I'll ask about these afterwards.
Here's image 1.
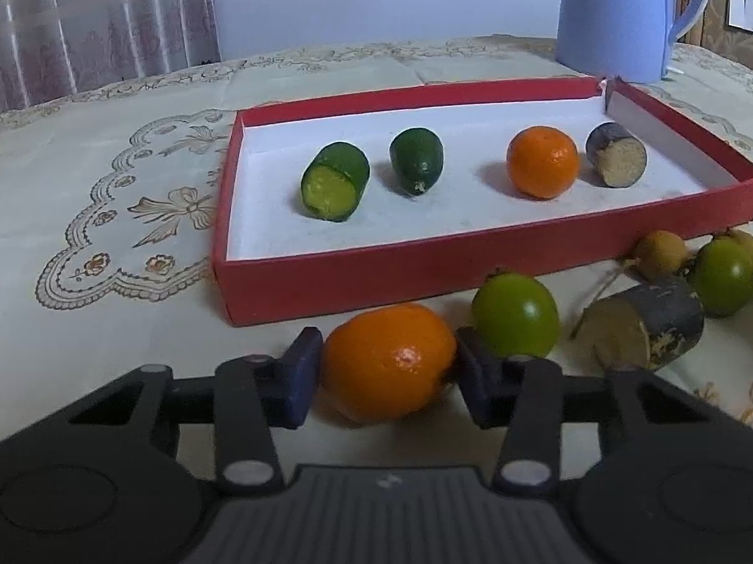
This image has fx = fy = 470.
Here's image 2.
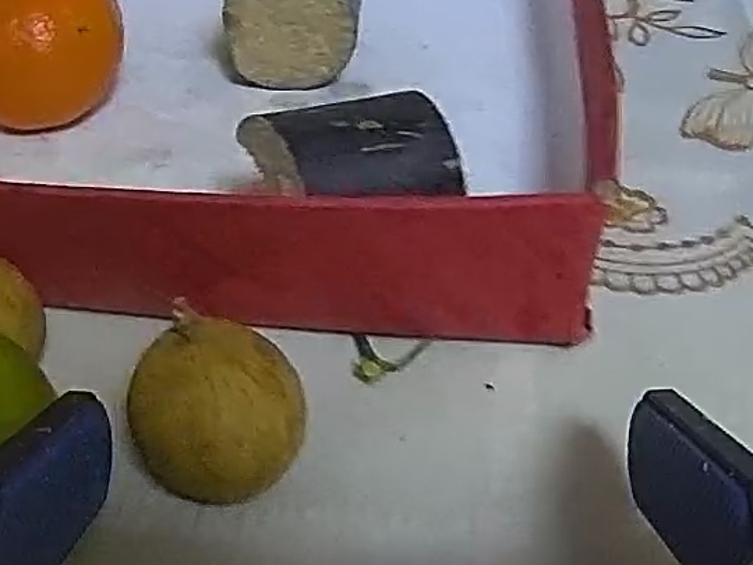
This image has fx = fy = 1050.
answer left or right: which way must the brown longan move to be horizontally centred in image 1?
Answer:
left
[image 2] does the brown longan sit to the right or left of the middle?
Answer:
left
